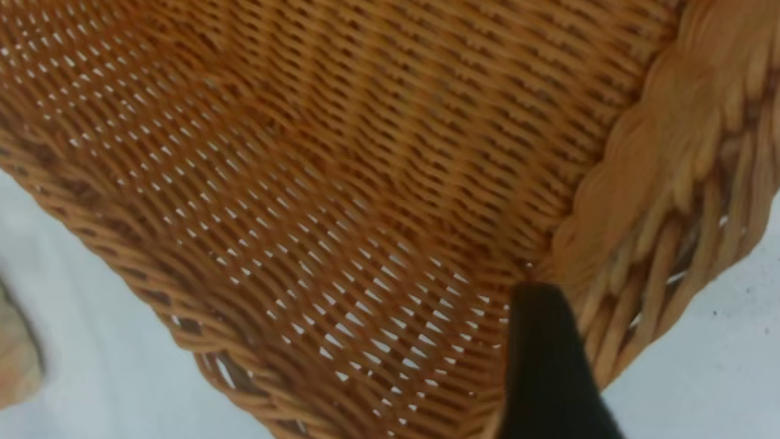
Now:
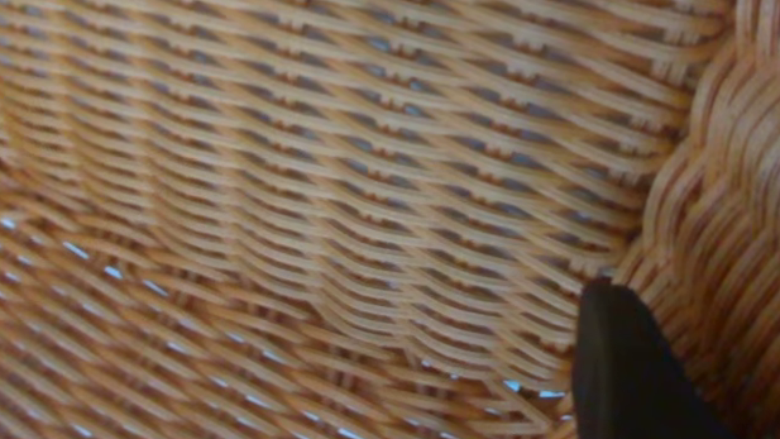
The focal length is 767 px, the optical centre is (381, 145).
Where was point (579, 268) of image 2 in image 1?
[550, 201]
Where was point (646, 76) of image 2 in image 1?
[564, 70]
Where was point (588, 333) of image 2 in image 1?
on the gripper
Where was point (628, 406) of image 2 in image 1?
on the gripper
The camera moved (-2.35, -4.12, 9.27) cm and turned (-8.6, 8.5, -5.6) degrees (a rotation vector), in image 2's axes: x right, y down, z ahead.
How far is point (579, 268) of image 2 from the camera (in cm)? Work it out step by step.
Match in image 1: (550, 201)
Lens distortion: small
Corrected for the turn = (550, 201) rotated by (8.6, -8.5, 5.6) degrees = (433, 96)
Parallax in y = 96 - 268 = -172 px
Pixels from centre = 96 - 145 = -49 px
Depth = (focal length · move down - pixels from centre · move ahead) / parallax = (767 · (-4.12) - (-49) · 9.27) / (-172) = (-3160.04 - (-454.23)) / (-172) = -2705.81 / (-172) = 15.7 cm
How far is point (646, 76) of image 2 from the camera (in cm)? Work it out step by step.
Match in image 1: (564, 70)
Lens distortion: small
Corrected for the turn = (564, 70) rotated by (8.6, -8.5, 5.6) degrees = (462, -33)
Parallax in x = 462 - 646 = -184 px
Pixels from centre = 462 - 381 = 81 px
Depth = (focal length · move right - pixels from centre · move ahead) / parallax = (767 · (-2.35) - 81 · 9.27) / (-184) = (-1802.45 - 750.87) / (-184) = -2553.32 / (-184) = 13.9 cm
